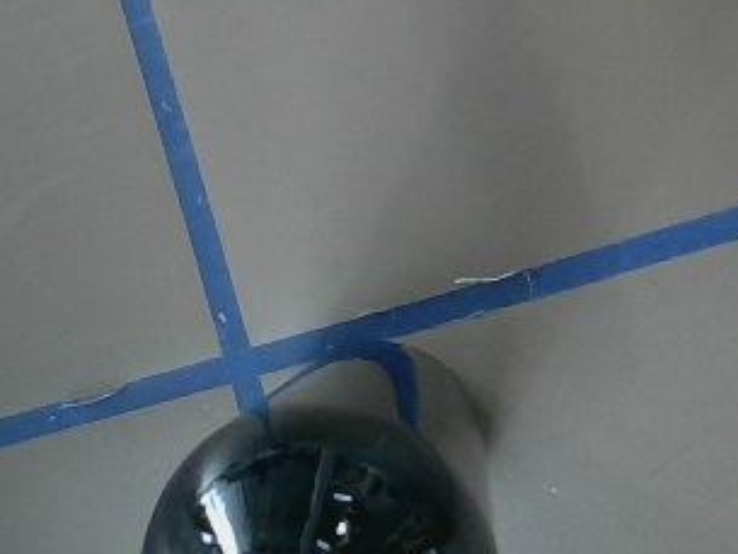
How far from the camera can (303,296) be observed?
1.231ft

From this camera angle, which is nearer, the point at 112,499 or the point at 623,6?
the point at 623,6

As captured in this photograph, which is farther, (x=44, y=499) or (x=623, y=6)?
(x=44, y=499)

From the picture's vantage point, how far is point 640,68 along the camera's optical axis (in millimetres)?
361

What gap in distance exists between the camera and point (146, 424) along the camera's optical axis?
0.383 metres

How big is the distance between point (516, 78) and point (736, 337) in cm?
10.6

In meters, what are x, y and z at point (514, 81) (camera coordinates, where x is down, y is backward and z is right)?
(-0.063, -0.365, 0.046)

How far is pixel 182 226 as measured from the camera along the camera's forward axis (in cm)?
37.8

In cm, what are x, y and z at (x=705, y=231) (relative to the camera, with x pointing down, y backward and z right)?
(-1.5, -36.2, 10.4)

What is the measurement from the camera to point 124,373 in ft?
1.257

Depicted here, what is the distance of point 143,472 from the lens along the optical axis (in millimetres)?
384

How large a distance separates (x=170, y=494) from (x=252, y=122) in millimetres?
180

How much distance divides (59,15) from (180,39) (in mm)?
45

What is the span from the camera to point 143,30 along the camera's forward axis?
1.232ft

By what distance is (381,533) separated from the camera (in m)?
0.212

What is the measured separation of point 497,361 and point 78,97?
0.168 m

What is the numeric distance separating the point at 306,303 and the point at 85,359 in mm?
81

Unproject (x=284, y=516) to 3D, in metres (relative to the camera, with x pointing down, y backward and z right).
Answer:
(0.045, -0.209, -0.016)

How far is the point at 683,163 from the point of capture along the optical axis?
1.185ft

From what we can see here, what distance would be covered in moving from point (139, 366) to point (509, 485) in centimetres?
13.0
